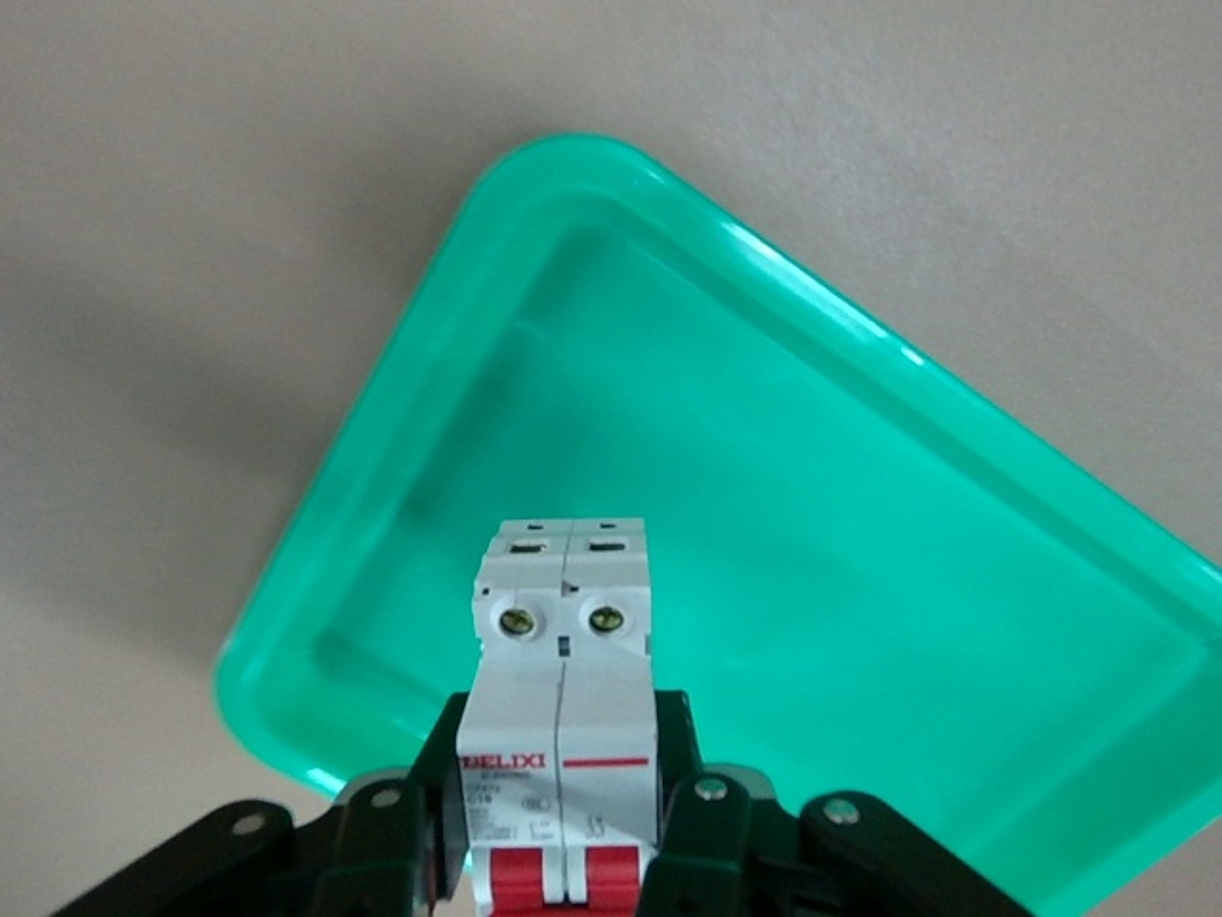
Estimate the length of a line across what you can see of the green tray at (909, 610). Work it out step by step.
Actual size ≈ 32.1 cm
Edge pixels: (357, 404), (1169, 850)
Size in pixels = √((1169 − 357)² + (850 − 404)²) = 926 px
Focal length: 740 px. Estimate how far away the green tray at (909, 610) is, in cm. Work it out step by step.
Distance from the camera = focal length × actual size ÷ size in pixels = 740 × 32.1 ÷ 926 = 25.7 cm
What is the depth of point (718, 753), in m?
0.298
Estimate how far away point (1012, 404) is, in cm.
24.1
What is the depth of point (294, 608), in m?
0.266
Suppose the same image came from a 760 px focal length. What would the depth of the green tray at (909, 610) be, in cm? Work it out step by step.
Distance from the camera = focal length × actual size ÷ size in pixels = 760 × 32.1 ÷ 926 = 26.3 cm
